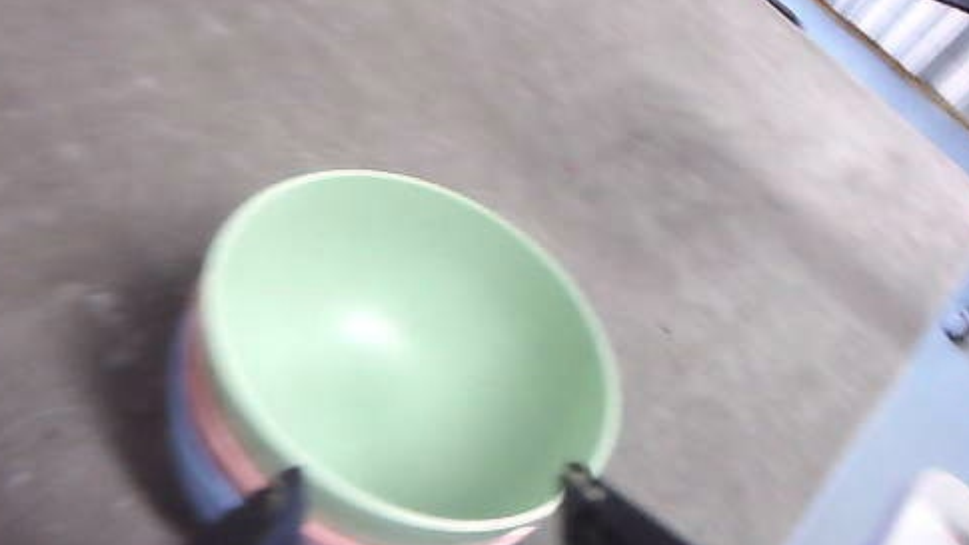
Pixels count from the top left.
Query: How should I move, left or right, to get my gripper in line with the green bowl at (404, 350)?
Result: left
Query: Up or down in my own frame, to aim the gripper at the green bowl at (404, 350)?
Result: Down
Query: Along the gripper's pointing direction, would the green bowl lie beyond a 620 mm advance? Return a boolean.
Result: False
